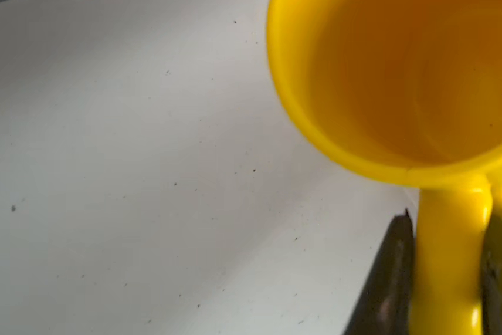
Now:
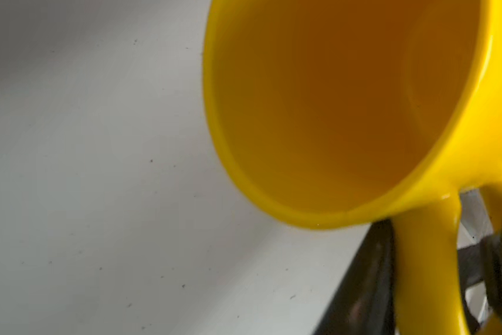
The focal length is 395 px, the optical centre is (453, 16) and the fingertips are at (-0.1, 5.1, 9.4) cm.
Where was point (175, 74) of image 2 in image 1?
[200, 103]
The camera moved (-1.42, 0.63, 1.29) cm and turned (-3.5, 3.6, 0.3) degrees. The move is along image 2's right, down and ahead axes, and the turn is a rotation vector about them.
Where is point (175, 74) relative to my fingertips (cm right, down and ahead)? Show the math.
Same point in image 1: (200, 103)
Lens distortion: small
Corrected for the turn = (200, 103) rotated by (3.5, -3.6, -0.3) degrees = (167, 83)
Disparity in y = 83 - 74 = 9 px, too small to triangulate
Depth ≈ 24.7 cm
Right of the camera ≈ -17.5 cm
Down from the camera ≈ 3.4 cm
From the fingertips = (right, down, depth) - fingertips = (-17.5, 3.4, 24.7) - (-0.1, 5.1, 9.4) = (-17.4, -1.7, 15.3) cm
Between the fingers? no
